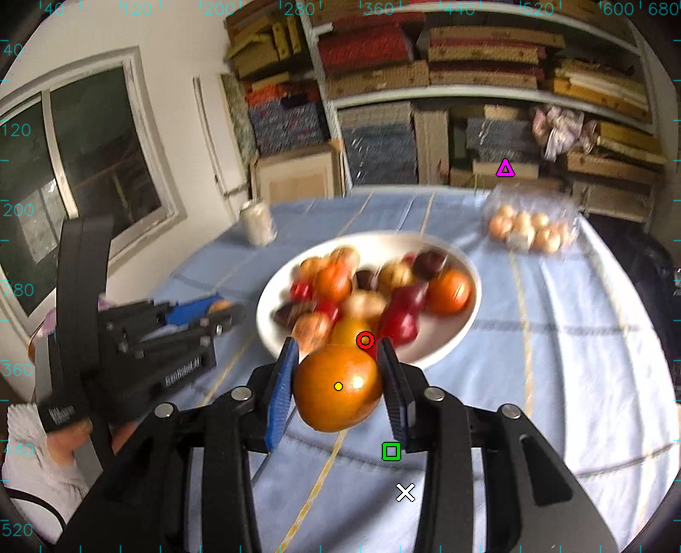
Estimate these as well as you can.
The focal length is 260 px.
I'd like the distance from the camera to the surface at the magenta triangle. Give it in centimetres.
97.8 centimetres.
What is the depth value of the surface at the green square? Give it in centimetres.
17.3 centimetres.
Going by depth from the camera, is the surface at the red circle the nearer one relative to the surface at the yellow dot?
No.
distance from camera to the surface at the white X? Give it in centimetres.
13.9 centimetres.
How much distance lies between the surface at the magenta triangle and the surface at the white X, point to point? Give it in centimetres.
132.5 centimetres.
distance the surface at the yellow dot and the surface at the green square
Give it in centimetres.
13.2 centimetres.
